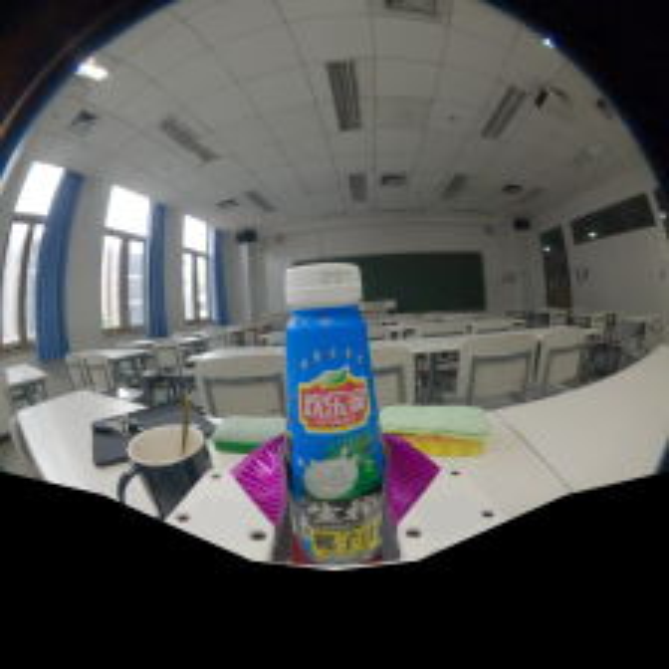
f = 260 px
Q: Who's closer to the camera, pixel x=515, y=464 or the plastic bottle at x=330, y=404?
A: I'd say the plastic bottle at x=330, y=404.
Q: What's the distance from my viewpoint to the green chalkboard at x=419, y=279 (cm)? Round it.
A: I'd say 540 cm.
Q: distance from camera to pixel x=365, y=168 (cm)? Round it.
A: Roughly 318 cm from the viewpoint.
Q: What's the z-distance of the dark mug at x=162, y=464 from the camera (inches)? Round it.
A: 6 in or so.
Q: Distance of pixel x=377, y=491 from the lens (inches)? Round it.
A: Roughly 4 in from the viewpoint.
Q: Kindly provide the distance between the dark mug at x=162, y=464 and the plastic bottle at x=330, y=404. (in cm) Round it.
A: It comes to 15 cm.
